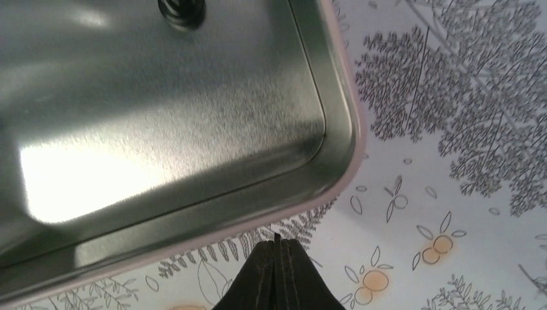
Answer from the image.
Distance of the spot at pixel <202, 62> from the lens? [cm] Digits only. 12.9
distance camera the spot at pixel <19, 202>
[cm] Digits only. 13.5
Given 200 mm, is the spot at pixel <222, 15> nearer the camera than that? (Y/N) Y
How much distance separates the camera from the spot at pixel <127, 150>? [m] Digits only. 0.134
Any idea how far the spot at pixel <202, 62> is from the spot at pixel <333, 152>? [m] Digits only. 0.077
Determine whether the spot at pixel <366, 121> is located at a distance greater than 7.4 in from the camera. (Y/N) N
